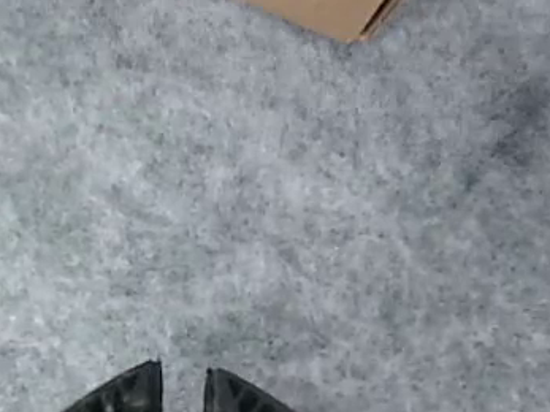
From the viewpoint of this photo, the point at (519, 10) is 6.5 inches away.
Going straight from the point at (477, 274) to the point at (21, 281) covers 3.7 inches.
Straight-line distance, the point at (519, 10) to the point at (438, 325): 2.8 inches.
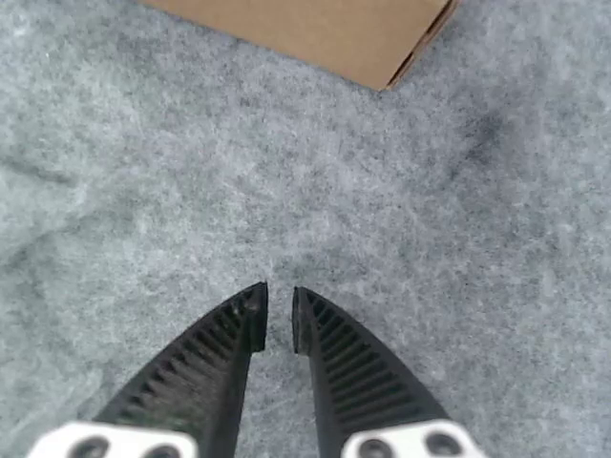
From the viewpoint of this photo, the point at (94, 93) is 5.5 inches away.
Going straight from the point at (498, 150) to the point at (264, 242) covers 3.5 inches.
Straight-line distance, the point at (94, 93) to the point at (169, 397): 4.1 inches.
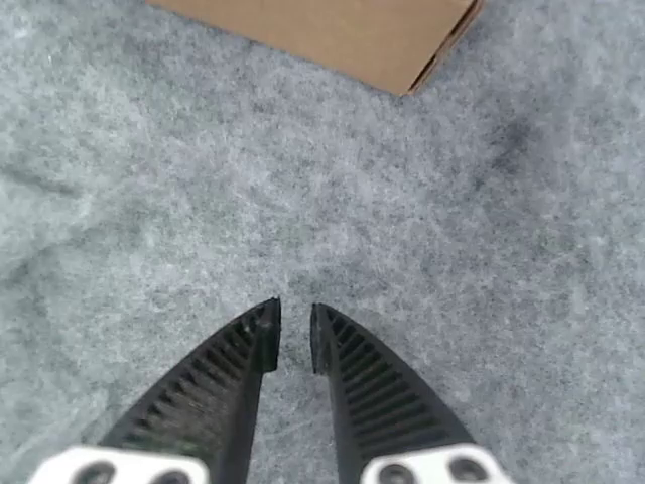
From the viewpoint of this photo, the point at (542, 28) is 6.3 inches away.
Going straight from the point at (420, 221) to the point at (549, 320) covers 2.1 inches.
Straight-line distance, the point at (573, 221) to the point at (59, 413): 6.7 inches.
